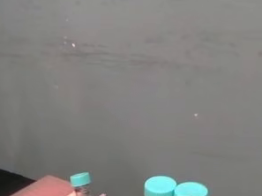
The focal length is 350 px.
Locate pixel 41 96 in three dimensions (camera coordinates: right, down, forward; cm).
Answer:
(-24.7, -0.3, 99.4)

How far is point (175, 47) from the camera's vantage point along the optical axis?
71.0 centimetres

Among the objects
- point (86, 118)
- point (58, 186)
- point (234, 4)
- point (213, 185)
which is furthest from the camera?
point (86, 118)

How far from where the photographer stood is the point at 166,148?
800mm

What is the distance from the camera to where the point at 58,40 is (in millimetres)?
890

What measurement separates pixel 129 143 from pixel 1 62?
471 mm

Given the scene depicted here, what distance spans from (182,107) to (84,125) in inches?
11.99

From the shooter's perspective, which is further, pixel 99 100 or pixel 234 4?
pixel 99 100

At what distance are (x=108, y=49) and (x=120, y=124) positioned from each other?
185mm

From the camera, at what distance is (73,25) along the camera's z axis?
2.780 ft

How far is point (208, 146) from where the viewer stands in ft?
2.41

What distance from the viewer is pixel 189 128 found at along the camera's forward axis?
0.75 metres

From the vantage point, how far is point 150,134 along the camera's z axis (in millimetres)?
814

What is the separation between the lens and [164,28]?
2.334 ft

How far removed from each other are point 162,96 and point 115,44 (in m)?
0.16

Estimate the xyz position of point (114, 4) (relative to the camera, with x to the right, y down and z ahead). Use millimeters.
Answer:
(-35, -200, 764)

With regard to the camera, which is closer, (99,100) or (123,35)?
(123,35)

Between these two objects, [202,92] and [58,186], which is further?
[202,92]

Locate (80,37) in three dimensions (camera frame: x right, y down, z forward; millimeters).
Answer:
(-118, -143, 846)

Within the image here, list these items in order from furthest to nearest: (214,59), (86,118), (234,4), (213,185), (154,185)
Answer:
(86,118)
(213,185)
(214,59)
(234,4)
(154,185)

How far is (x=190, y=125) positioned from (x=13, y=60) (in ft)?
1.83

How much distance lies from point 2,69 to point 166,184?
83.3 centimetres

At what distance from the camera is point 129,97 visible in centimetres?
81.7
